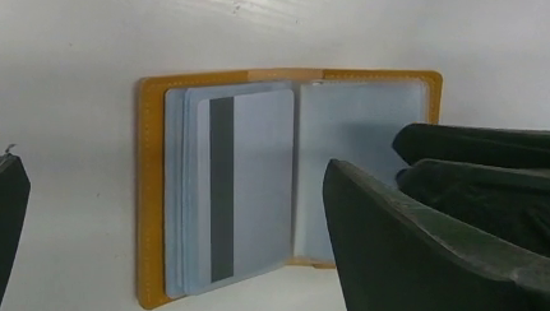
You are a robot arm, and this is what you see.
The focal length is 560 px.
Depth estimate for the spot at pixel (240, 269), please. 270 millimeters
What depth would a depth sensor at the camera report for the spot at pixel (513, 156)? 235 millimeters
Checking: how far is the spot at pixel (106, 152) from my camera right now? 223 millimeters
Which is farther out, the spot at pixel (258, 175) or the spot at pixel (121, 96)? The spot at pixel (258, 175)
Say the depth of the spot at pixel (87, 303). 233 millimeters
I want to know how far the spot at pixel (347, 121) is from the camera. 280 millimeters
